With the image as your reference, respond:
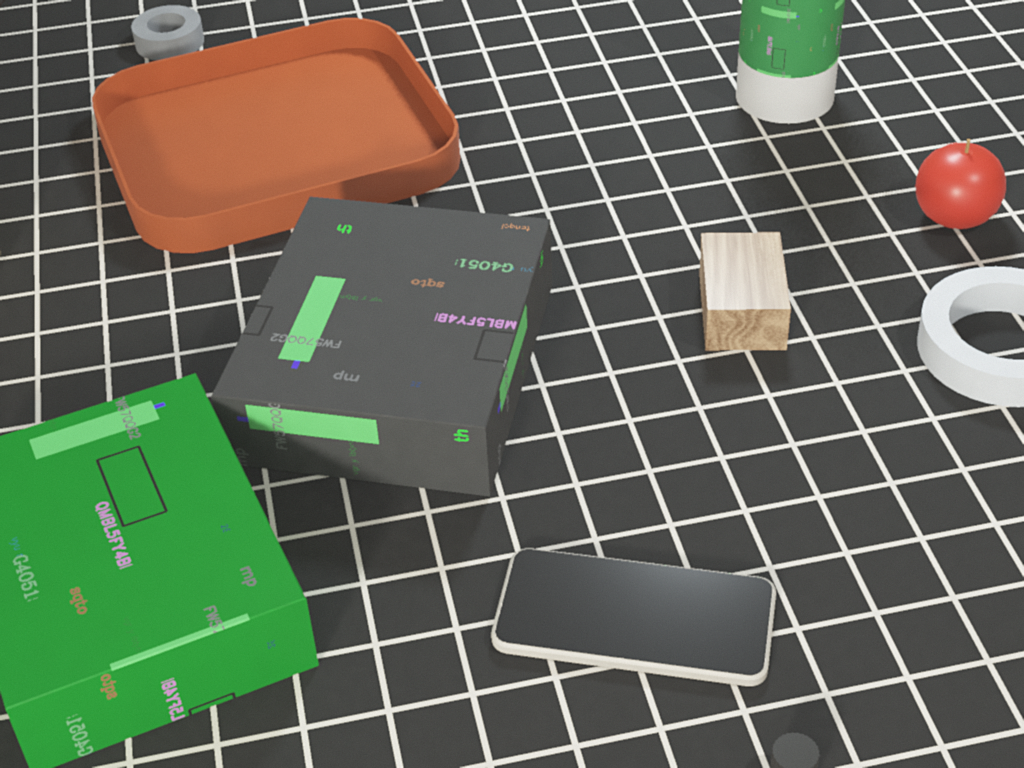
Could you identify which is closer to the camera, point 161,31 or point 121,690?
point 121,690

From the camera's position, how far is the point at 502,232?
1.08 meters

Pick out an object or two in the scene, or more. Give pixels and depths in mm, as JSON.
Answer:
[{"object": "tray", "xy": [272, 132], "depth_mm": 1277}, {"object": "block", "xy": [744, 291], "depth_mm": 1065}]

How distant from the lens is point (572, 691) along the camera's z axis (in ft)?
2.89

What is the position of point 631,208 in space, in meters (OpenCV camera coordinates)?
(0.086, -0.127, 1.193)

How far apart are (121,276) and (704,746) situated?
549mm

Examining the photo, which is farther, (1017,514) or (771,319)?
(771,319)

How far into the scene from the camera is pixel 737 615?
35.56 inches

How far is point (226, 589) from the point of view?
866mm

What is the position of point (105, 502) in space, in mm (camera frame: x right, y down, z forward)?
(-225, 66, 916)

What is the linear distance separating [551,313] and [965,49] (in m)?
0.46

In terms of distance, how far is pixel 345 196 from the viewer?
119.0 cm

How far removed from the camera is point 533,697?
34.57 inches

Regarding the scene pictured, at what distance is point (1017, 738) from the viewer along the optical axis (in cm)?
84.8

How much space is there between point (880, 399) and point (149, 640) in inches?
18.69

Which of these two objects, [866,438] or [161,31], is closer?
[866,438]

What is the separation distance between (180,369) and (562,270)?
10.57 inches

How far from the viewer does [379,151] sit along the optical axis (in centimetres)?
125.3
